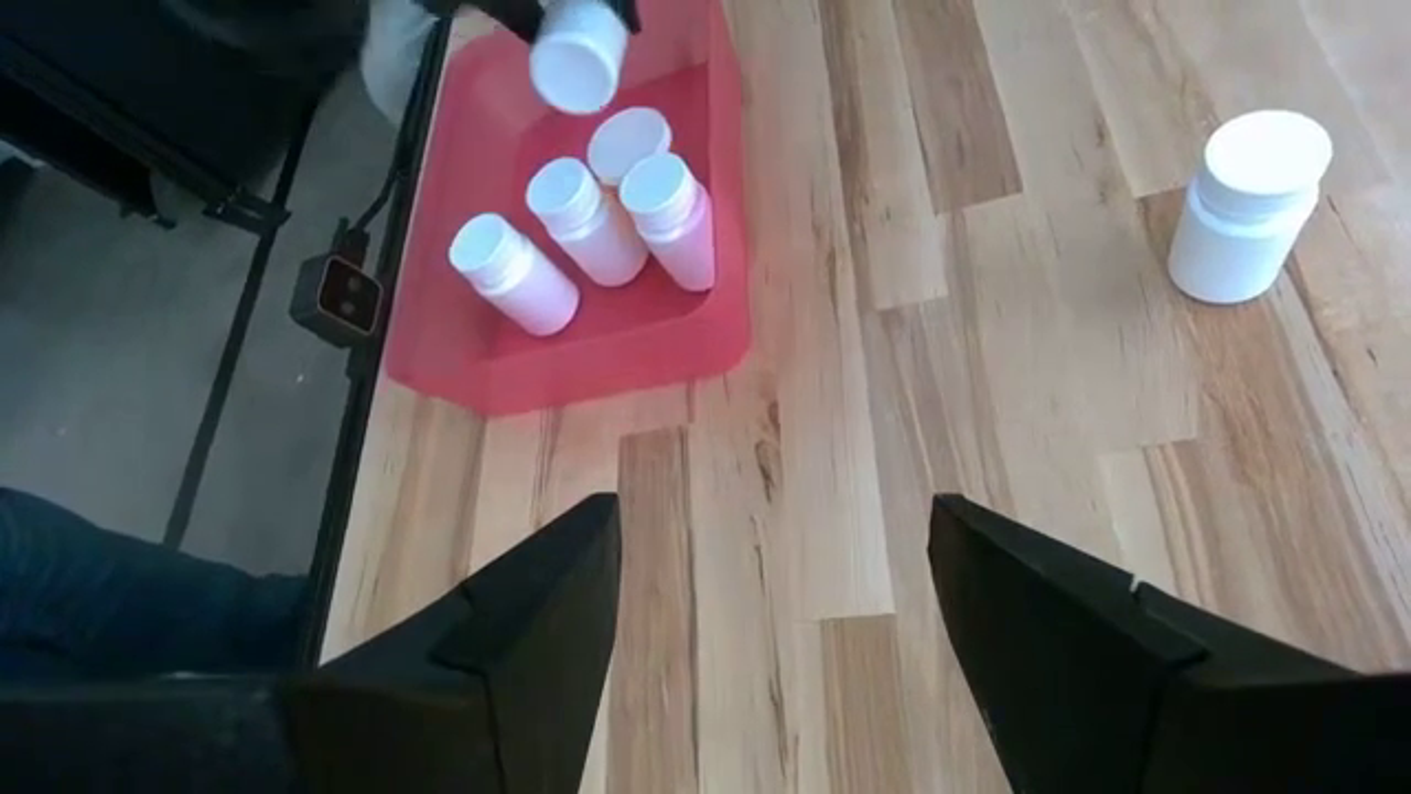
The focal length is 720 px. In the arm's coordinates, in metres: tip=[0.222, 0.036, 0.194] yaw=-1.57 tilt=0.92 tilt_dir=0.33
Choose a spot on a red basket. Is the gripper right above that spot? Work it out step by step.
Red basket: at (464, 331)
Going straight down, the gripper lands at: (955, 674)
Offset right in the picture ≈ -0.259 m
Offset up in the picture ≈ 0.207 m
Picture right, in the arm's axes = (cos(yaw), sin(yaw)) = (cos(-1.57), sin(-1.57)) = (0.001, -1.000)
Picture up, in the arm's axes = (-sin(yaw), cos(yaw)) = (1.000, 0.001)
Move = offset right * picture right + offset up * picture up = -0.259 * (0.001, -1.000) + 0.207 * (1.000, 0.001) = (0.207, 0.259) m
Target = tip + move = (0.222, 0.036) + (0.207, 0.259) = (0.429, 0.295) m
Distance to move = sqrt(0.207^2 + 0.259^2) = 0.332 m
Lined up (within 0.02 m)? 0.332 >= 0.02, so no
